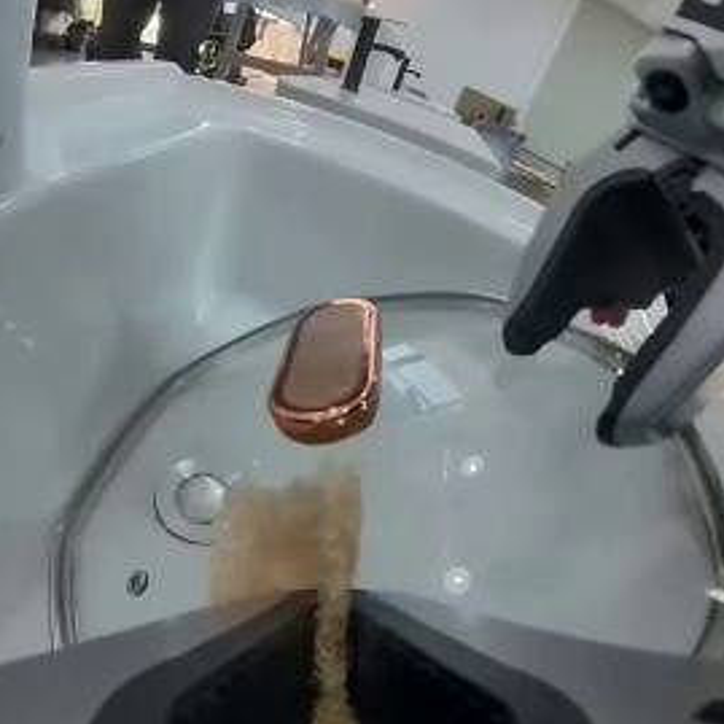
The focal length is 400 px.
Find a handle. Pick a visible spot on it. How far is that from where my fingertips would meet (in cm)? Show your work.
Where the fingertips would meet: at (349, 568), depth ≈ 11.0 cm
Handle: at (329, 372), depth ≈ 13.0 cm
Ahead = object depth - fingertip depth = 13.0 - 11.0 = 2.0 cm
Right of the fingertips ≈ -0.6 cm
Down from the fingertips ≈ -5.7 cm
Total distance = √(ahead² + right² + down²) = √(2.0² + (-0.6)² + (-5.7)²) = 6.1 cm
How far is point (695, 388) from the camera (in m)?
0.101
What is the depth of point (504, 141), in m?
3.216
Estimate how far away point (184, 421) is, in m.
0.266
